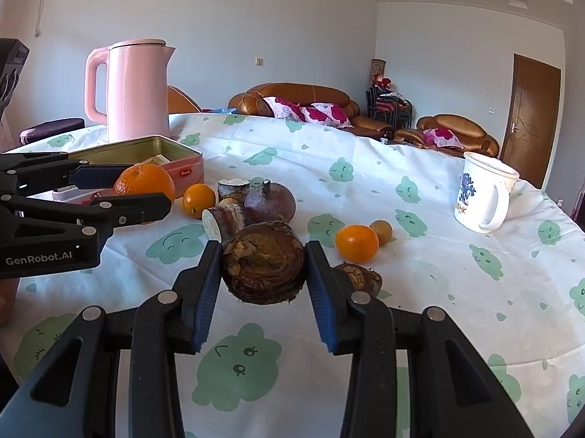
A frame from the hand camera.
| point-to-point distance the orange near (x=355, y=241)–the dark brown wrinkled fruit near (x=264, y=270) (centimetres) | 13.9 |
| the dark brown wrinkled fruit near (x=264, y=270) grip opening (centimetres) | 3.4 |
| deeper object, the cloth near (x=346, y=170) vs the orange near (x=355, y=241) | cloth |
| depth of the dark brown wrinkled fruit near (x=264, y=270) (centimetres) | 10.0 |
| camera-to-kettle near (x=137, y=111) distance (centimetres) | 44.6 |
